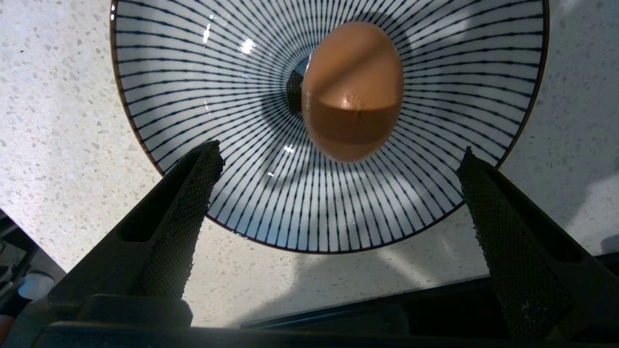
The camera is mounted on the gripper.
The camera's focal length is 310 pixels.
Toward the blue-striped bowl at (209,53): must the brown egg shift left or right in the frame? Left
Given a 59 mm finger opening, is the brown egg too wide? No
